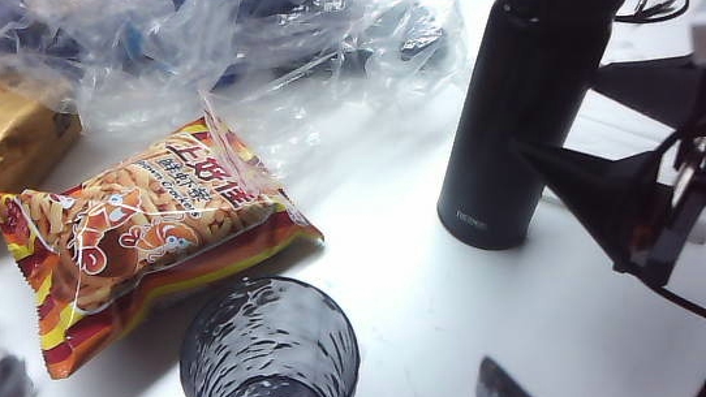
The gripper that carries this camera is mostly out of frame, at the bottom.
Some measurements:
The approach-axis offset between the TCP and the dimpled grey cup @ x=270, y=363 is 6.2 inches.
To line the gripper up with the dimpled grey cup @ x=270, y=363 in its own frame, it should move 0.3 inches to the left and 7.0 inches down.
